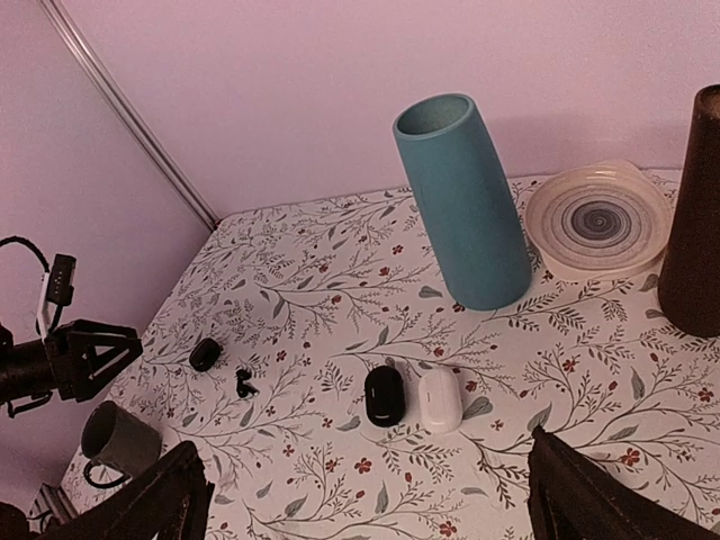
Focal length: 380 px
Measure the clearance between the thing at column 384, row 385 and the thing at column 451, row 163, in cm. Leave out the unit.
9.8
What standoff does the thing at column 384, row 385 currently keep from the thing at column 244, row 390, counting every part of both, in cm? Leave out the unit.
16.6
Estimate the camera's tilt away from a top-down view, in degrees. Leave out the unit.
51
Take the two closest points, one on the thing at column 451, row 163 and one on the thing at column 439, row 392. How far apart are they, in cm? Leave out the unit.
7.4
